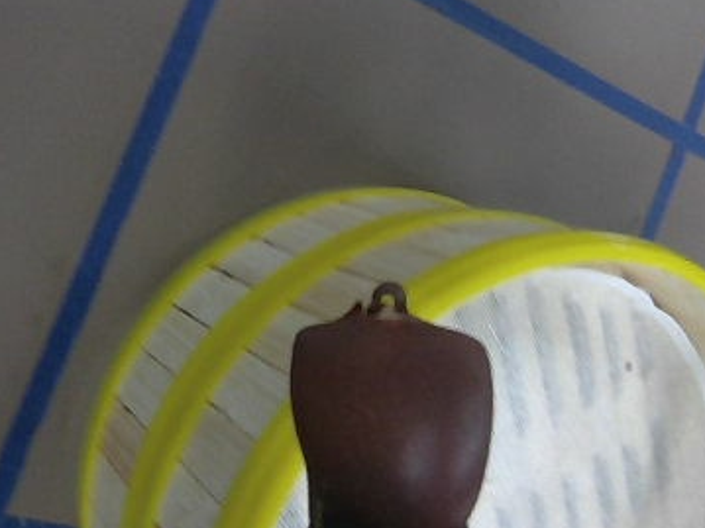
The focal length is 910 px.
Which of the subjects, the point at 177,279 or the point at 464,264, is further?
the point at 177,279

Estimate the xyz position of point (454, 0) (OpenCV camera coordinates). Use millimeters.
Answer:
(41, -106, 359)

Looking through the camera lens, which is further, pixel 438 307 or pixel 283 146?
pixel 283 146

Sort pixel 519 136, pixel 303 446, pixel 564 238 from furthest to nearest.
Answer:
pixel 519 136
pixel 564 238
pixel 303 446

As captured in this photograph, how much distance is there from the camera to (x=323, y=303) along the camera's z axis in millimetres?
255

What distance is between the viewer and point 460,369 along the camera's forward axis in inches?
5.96

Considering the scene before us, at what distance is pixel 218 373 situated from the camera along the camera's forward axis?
0.260 meters

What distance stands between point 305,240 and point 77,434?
0.349 feet

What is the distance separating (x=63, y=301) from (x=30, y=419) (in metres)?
0.041

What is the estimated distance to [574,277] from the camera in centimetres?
29.2

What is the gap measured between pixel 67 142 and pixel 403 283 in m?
0.129

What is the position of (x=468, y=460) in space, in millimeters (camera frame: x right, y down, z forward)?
(18, 30, 143)

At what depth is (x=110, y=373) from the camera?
1.035ft

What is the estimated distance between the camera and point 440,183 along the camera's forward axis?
1.221 feet

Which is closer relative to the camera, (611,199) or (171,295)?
(171,295)

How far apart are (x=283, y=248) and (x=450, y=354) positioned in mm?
154

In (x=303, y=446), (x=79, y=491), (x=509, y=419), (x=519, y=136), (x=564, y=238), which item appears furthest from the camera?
(x=519, y=136)

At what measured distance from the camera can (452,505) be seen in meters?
0.141

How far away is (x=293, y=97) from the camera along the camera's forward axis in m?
0.333

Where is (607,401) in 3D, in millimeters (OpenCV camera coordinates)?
(87, 46, 317)

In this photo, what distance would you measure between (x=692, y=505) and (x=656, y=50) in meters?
0.200

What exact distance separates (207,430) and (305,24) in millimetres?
158

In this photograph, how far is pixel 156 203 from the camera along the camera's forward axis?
1.036 ft
